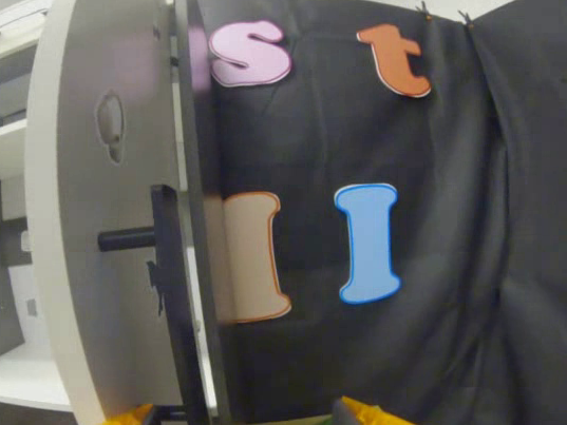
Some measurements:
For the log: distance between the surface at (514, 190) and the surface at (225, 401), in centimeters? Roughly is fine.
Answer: 83
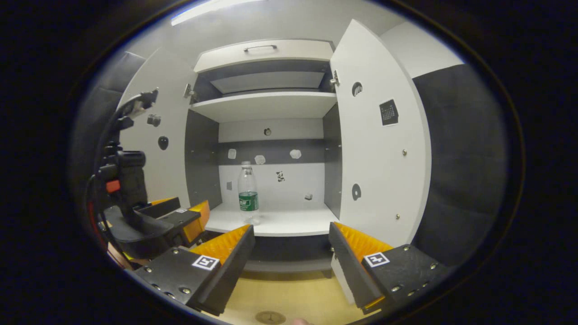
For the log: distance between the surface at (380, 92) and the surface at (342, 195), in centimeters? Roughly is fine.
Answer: 31
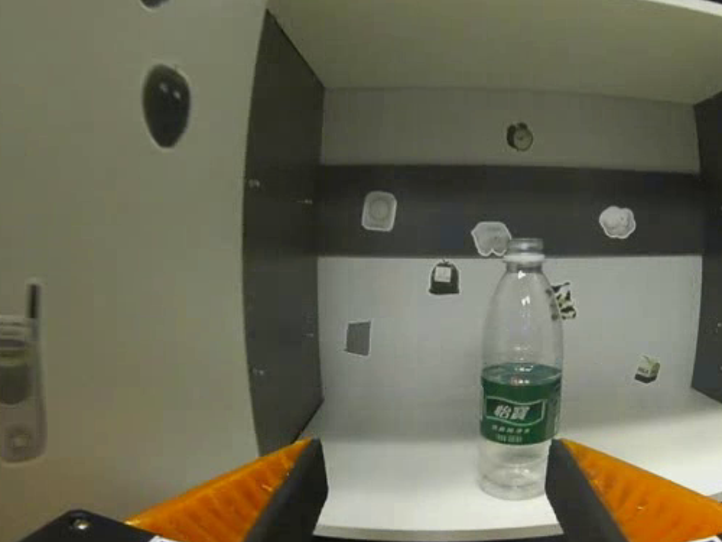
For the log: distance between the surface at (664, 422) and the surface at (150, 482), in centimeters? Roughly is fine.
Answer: 49
